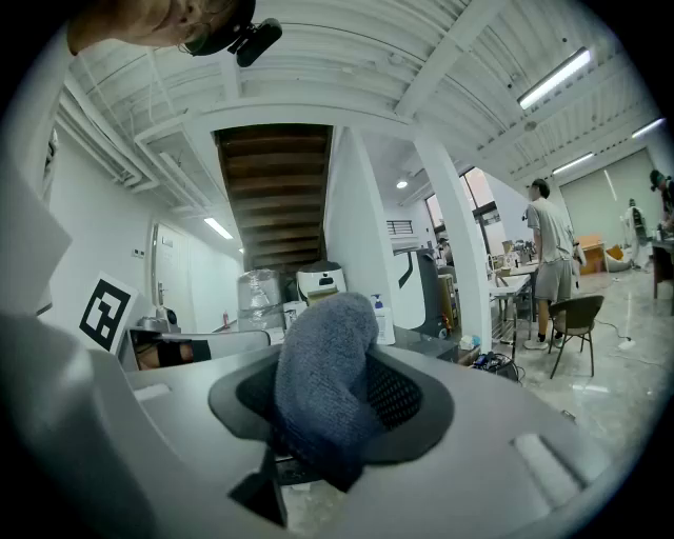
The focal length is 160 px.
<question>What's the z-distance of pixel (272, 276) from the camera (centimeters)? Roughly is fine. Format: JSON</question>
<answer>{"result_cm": 177}</answer>
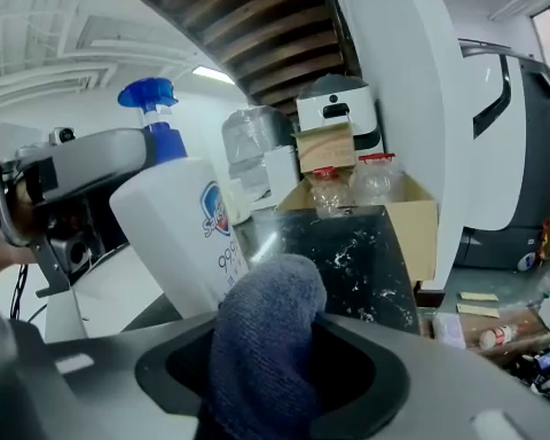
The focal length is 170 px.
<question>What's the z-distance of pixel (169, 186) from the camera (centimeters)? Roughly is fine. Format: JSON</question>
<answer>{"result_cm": 8}</answer>
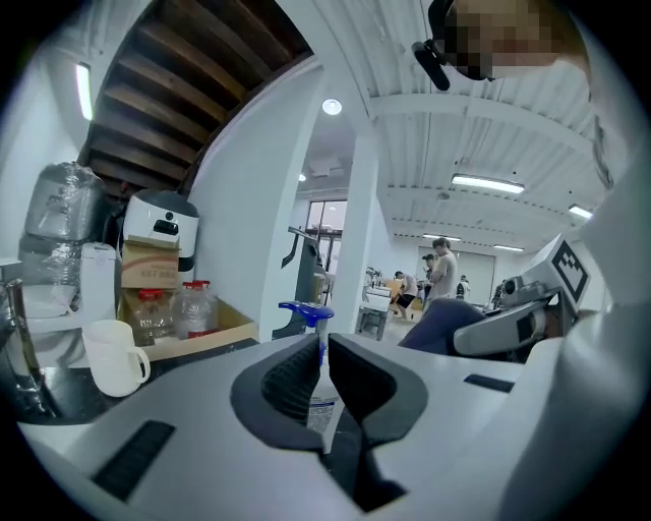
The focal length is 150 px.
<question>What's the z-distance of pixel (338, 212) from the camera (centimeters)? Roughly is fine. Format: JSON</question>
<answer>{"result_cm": 443}</answer>
